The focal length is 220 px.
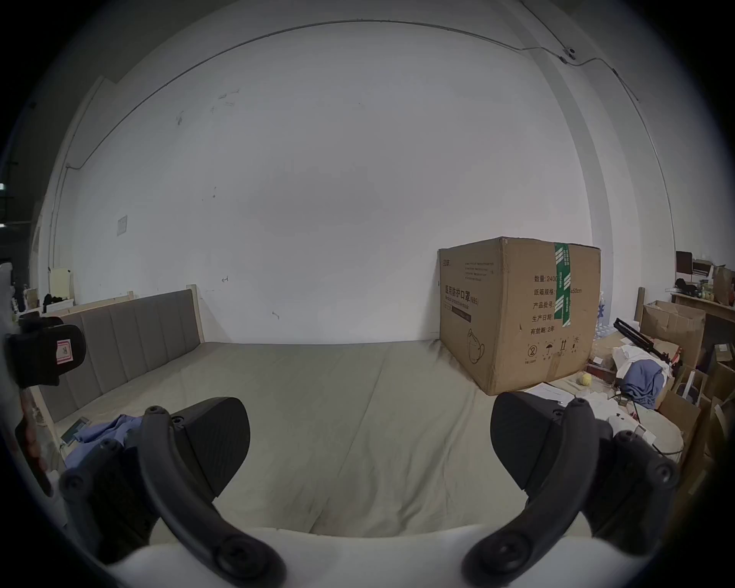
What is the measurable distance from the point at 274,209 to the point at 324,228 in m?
0.318

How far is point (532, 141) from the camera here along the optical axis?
0.971 metres

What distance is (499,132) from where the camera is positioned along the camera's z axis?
98.9cm

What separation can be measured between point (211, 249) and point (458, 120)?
1.744m

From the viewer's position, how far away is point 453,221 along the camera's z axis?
3.605ft

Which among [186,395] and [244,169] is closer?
[186,395]

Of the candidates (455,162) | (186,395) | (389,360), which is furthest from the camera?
(455,162)

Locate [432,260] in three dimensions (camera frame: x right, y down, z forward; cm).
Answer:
(34.9, -18.1, 113.4)

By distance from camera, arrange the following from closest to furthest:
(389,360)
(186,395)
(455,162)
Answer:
(186,395)
(389,360)
(455,162)

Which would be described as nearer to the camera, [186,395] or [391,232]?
[186,395]

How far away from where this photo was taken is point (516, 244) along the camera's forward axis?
520 mm

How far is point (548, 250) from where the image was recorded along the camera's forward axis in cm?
51.8

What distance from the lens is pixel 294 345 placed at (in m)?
1.129

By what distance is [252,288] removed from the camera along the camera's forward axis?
3.791ft

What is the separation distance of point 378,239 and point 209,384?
40.92 inches

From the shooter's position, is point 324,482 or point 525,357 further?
point 525,357

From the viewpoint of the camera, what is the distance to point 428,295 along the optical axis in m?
1.158

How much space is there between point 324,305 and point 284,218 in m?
0.534

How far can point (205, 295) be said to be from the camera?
1158mm

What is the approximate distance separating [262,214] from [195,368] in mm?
893

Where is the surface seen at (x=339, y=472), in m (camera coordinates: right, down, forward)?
(-0.058, 0.369, 0.352)

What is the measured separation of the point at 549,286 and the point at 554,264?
0.239ft

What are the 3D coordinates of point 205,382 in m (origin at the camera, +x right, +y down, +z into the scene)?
(-0.647, 0.353, 0.668)
